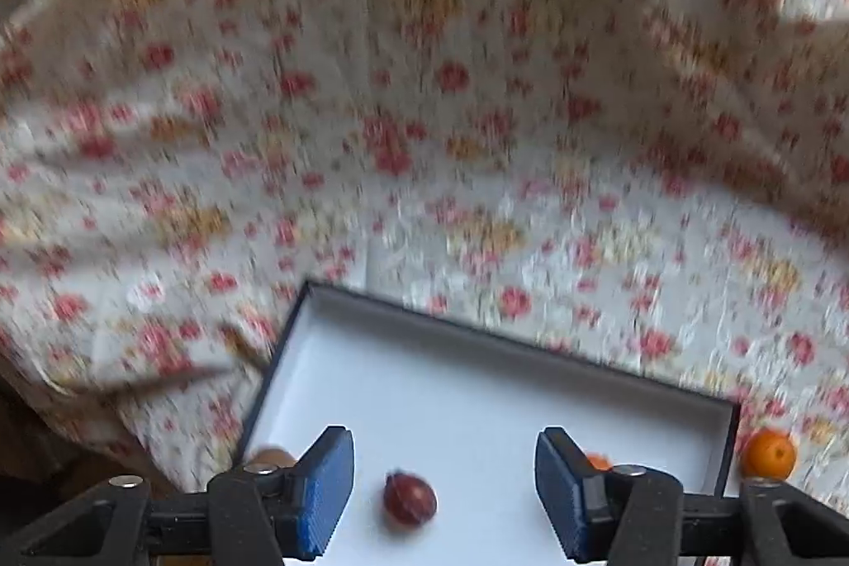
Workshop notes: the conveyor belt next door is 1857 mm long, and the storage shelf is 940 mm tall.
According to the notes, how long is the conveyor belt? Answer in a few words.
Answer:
1857 mm
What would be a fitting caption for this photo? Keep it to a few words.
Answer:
Gripper over a tray on floral cloth
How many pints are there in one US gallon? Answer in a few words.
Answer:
8 pints
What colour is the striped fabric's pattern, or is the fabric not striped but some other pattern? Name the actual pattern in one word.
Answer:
Floral
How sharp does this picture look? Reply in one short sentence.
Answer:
The picture looks soft and slightly blurry.
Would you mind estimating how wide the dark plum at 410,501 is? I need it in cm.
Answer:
Approximately 3.8 cm.
